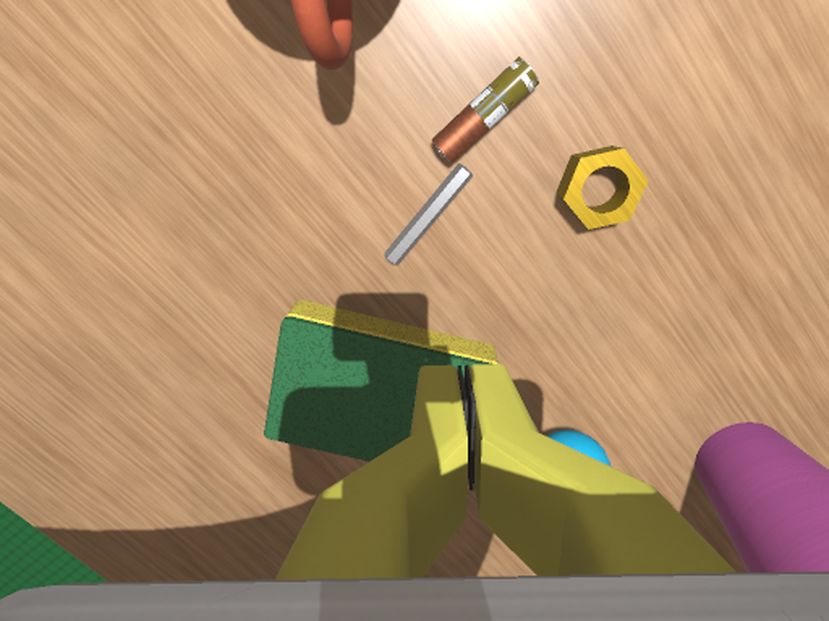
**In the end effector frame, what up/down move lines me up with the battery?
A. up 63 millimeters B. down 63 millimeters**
A

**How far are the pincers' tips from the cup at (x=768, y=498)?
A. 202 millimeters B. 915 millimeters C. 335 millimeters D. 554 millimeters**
A

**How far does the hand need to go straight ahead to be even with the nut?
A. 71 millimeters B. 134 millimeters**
B

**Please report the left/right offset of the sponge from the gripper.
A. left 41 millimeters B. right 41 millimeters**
A

